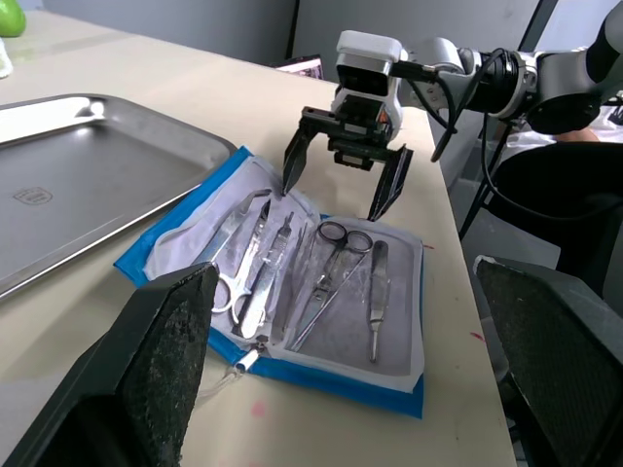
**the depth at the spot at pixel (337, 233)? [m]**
approximately 0.311 metres

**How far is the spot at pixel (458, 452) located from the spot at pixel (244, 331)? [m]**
approximately 0.125 metres

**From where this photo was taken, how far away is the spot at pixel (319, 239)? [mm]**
approximately 302 millimetres

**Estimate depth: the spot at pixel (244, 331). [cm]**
approximately 21.0 centimetres

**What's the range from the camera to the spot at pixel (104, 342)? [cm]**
approximately 6.2 centimetres

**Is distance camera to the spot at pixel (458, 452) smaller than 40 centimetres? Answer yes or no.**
yes

